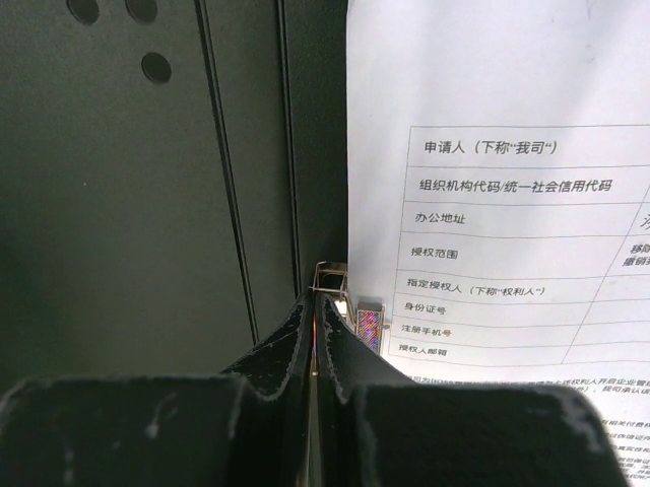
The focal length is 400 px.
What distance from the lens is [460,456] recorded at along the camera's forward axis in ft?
0.099

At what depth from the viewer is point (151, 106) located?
169 millimetres

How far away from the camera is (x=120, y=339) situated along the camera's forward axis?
8.63 inches

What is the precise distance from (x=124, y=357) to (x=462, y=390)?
23.2 centimetres

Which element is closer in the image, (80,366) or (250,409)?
(250,409)

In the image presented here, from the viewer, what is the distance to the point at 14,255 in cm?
20.9

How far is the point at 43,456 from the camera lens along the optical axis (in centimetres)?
3.0

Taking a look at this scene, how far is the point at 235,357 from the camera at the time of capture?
0.213 m

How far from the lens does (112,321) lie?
0.709ft

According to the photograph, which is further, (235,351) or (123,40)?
(235,351)

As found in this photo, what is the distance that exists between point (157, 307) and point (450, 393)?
0.202m

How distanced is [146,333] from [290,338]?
5.78 inches

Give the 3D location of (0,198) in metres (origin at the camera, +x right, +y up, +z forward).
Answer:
(-0.163, 0.024, 0.197)

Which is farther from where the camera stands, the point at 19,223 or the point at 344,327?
the point at 19,223

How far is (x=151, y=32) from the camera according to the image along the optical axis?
154 millimetres

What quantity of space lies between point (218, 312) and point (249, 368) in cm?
13.3

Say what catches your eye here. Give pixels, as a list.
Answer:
- printed sheet (509, 153)
- metal clip (331, 272)

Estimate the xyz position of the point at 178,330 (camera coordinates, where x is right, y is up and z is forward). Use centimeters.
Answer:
(-7.8, -4.4, 21.1)
